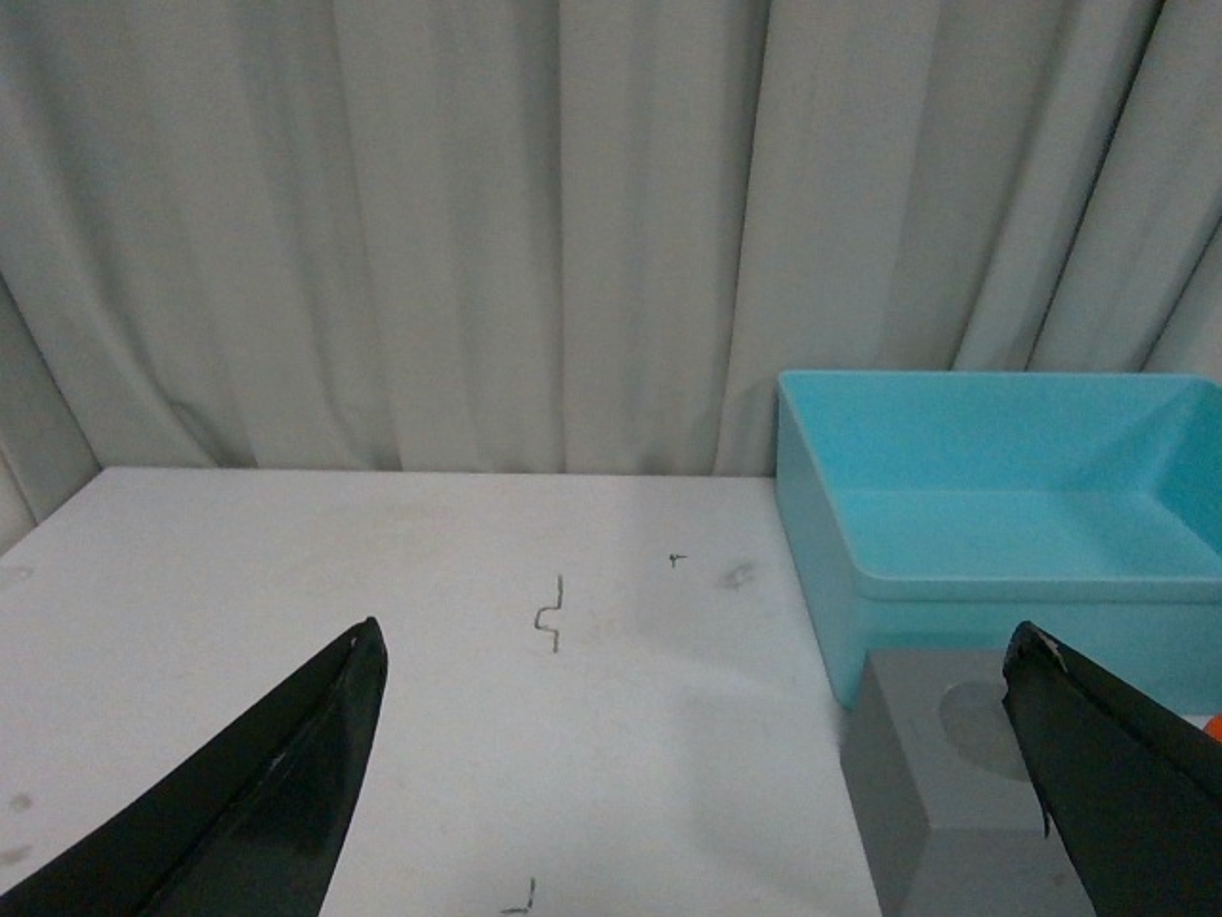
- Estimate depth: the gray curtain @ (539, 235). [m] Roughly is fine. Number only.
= 0.52
